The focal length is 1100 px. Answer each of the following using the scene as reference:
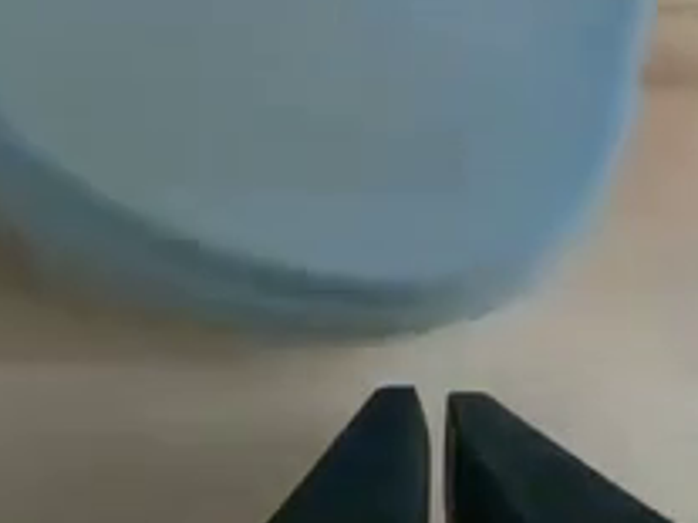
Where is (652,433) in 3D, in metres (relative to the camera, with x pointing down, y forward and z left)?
(0.023, 0.145, -0.040)

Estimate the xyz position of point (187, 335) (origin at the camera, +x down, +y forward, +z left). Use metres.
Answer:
(0.009, 0.128, 0.019)

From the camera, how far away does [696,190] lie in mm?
155

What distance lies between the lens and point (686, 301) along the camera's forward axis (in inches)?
5.94

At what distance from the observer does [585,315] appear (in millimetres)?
146

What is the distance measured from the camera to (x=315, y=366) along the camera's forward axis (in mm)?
132

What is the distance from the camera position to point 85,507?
0.121 m

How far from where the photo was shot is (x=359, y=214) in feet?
0.341

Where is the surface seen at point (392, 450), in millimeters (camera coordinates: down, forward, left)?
(15, 90, -4)

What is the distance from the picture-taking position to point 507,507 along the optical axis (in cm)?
7.9

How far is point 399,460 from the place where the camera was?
0.087 meters

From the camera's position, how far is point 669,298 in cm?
15.0
